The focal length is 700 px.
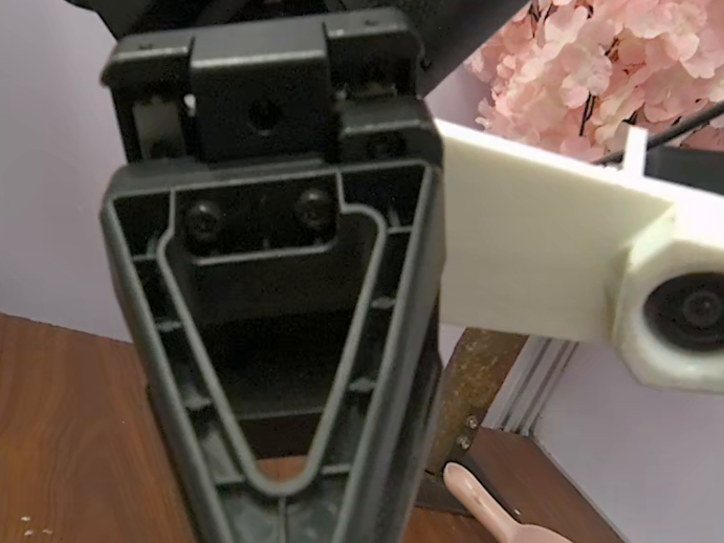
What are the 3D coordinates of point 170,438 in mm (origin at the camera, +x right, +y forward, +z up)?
(-32, 114, -26)

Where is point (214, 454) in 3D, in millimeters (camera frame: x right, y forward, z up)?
(-24, 111, -28)

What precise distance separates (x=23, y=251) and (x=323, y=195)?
635 mm

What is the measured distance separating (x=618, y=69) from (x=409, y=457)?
462 mm

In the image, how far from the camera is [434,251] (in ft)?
0.45

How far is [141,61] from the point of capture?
148 mm

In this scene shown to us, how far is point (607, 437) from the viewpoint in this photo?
0.86 m

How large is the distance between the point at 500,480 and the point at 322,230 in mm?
710

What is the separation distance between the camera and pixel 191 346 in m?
0.12

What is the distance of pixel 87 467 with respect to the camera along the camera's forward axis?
50.9cm

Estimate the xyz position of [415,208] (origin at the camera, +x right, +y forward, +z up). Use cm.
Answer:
(1.0, 14.4, 1.1)

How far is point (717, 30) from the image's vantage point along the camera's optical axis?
518 millimetres

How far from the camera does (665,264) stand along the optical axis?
16.1cm

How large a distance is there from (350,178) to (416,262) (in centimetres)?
2.4

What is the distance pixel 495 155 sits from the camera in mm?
169

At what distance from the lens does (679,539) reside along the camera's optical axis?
755mm
